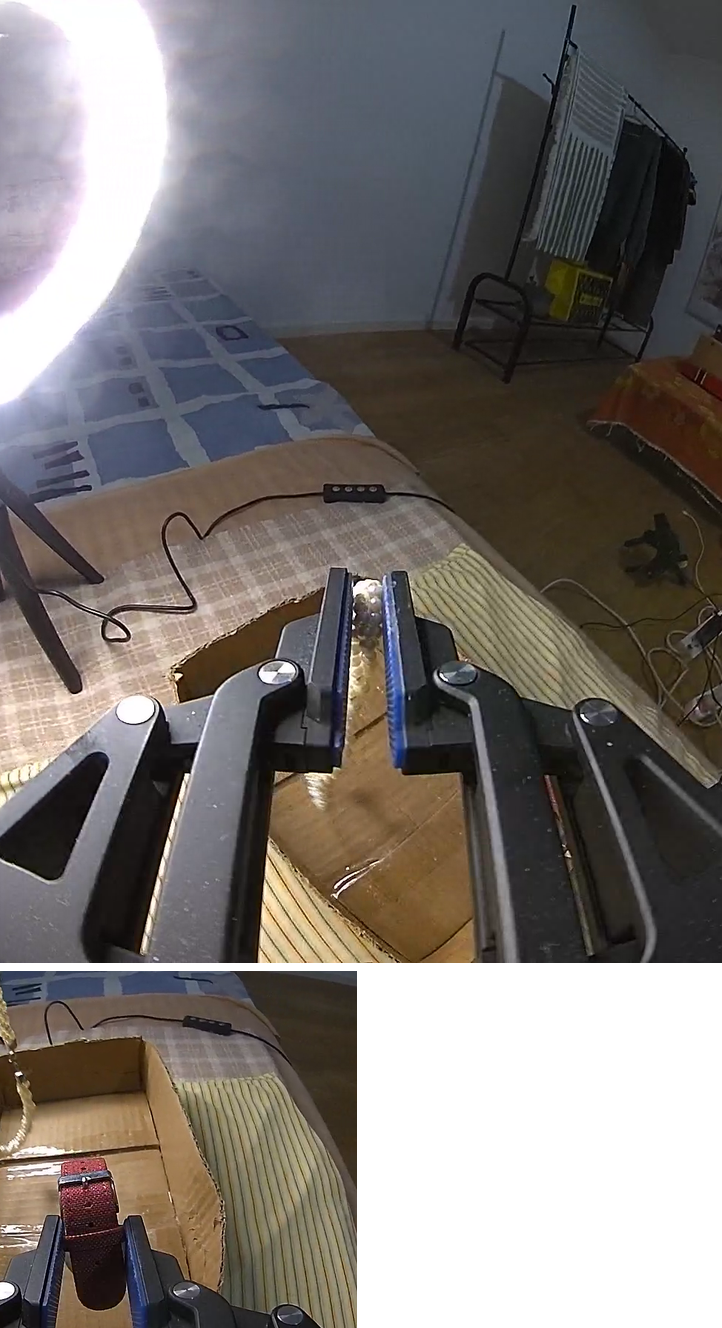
proximity winner the red watch strap @ (93, 1230) vs the spot at pixel (53, 1040) - the red watch strap @ (93, 1230)
measured depth of the spot at pixel (206, 1019) - 47.2 cm
depth difference (the spot at pixel (174, 1049) farther than the spot at pixel (113, 1101)) - 8.6 cm
the spot at pixel (185, 1070) distance from viewpoint - 40.0 cm
